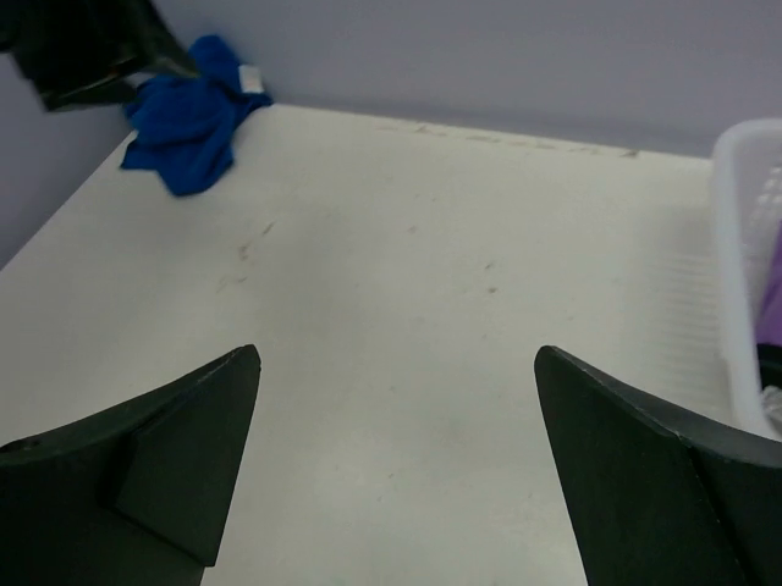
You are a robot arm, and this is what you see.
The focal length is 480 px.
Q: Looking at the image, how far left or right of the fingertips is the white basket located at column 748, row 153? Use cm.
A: right: 25.5 centimeters
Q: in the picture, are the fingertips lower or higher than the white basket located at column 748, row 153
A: lower
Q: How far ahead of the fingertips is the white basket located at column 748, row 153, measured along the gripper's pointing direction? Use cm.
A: 22.3 centimeters
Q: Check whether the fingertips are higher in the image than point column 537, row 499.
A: yes
